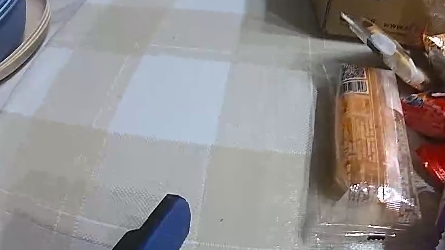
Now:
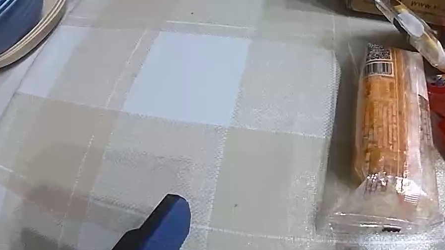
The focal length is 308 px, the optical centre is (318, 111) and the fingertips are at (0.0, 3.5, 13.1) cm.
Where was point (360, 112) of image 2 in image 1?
[338, 128]
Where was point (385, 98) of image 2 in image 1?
[361, 114]
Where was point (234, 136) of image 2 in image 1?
[219, 154]
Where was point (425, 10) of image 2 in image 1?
[398, 32]
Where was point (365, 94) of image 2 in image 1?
[342, 111]
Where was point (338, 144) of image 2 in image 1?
[318, 159]
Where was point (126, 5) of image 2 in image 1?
[110, 28]
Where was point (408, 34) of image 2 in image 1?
[381, 53]
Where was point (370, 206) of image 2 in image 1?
[353, 215]
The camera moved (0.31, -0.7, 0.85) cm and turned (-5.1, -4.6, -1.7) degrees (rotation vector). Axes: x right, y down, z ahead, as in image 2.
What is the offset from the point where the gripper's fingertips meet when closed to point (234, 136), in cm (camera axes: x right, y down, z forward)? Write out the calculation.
Same point in image 1: (219, 154)
Lens distortion: small
Corrected for the turn = (219, 154) rotated by (5.1, 4.6, 1.7) degrees = (246, 123)
Shift in y = 123 - 136 = -13 px
Pixels from centre = 123 - 111 = 12 px
Depth = (focal length * move down - pixels from centre * move ahead) / shift = (308 * (-0.7) - 12 * 0.85) / (-13) = (-215.6 - 10.2) / (-13) = -225.8 / (-13) = 17.4 cm
Right of the camera = (x - centre x) * depth / focal length = (234 - 318) * 17.4 / 308 = -4.7 cm
Down from the camera = (y - centre y) * depth / focal length = (136 - 111) * 17.4 / 308 = 1.4 cm
From the fingertips = (right, down, depth) - fingertips = (-4.7, 1.4, 17.4) - (0.0, 3.5, 13.1) = (-4.7, -2.1, 4.3) cm
If I closed now, would that point be between the fingertips? no
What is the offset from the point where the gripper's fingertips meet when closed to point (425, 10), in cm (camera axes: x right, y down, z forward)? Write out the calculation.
Same point in image 1: (398, 32)
Lens distortion: too large to triangulate
Depth by eye ~ 27.1 cm
Right of the camera ~ 10.3 cm
Down from the camera ~ -9.7 cm
From the fingertips = (right, down, depth) - fingertips = (10.3, -9.7, 27.1) - (0.0, 3.5, 13.1) = (10.3, -13.2, 14.0) cm
If I closed now, would that point be between the fingertips? no
